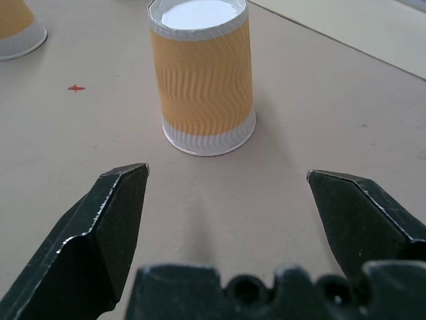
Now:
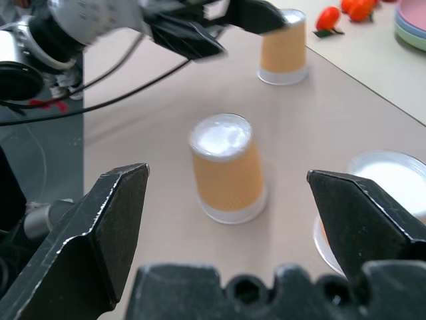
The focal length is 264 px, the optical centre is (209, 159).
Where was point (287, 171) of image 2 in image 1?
[138, 83]
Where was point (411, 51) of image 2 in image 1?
out of view
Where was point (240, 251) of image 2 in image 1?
[85, 173]
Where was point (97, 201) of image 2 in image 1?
on the gripper
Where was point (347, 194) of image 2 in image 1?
on the gripper
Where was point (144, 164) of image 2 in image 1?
on the gripper
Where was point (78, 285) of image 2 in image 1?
on the gripper
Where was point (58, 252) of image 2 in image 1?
on the gripper
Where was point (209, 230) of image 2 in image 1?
[46, 162]
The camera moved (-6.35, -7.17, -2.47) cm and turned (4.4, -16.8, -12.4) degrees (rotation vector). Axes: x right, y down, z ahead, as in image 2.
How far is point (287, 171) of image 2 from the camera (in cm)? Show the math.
In image 1: (138, 83)
Lens distortion: small
With the camera's turn undone = (138, 83) rotated by (-4.4, 16.8, 12.4) degrees = (232, 102)
Shift in y = 102 - 171 = -69 px
Pixels from centre = 102 - 159 = -57 px
Depth = (focal length × move down - pixels from centre × move ahead) / shift = (264 × (-7.17) - (-57) × (-2.47)) / (-69) = (-1892.88 - 140.79) / (-69) = -2033.67 / (-69) = 29.5 cm
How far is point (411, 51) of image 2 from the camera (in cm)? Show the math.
In image 1: out of view, so can't triangulate
Depth by eye ≈ 41.8 cm
